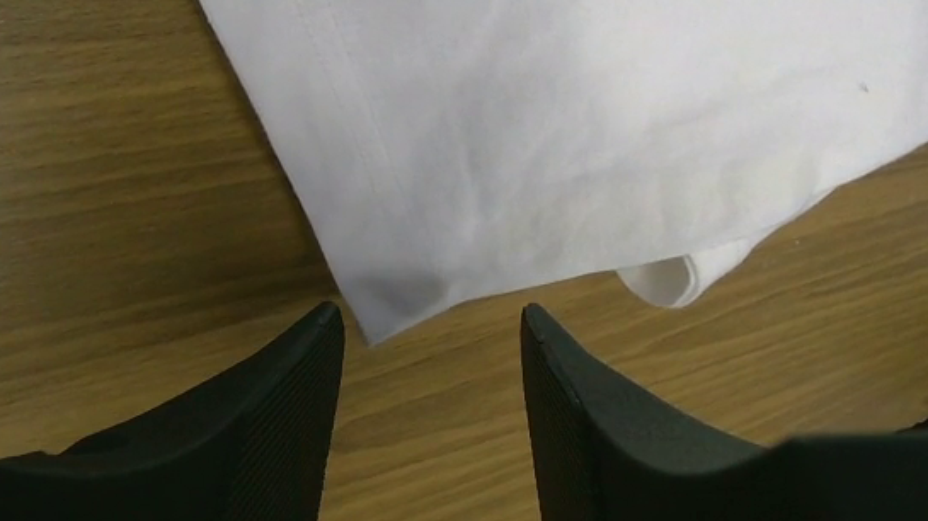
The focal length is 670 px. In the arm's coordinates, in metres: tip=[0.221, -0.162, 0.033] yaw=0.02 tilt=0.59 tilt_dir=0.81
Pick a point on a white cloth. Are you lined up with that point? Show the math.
White cloth: pixel (540, 50)
Where the gripper would land: (395, 274)
Gap right in the image ≈ 0.036 m
Gap up in the image ≈ 0.053 m
Image right, in the arm's axes = (cos(yaw), sin(yaw)) = (cos(0.02), sin(0.02)) = (1.000, 0.020)
Image up, in the arm's axes = (-sin(yaw), cos(yaw)) = (-0.020, 1.000)
Move = gap right · image right + gap up · image up = 0.036 · (1.000, 0.020) + 0.053 · (-0.020, 1.000) = (0.035, 0.054) m
Goal = tip + move = (0.221, -0.162) + (0.035, 0.054) = (0.256, -0.108) m
Distance to move = √(0.035² + 0.054²) = 0.064 m
Lined up (within 0.02 m)? 0.064 ≥ 0.02, so no
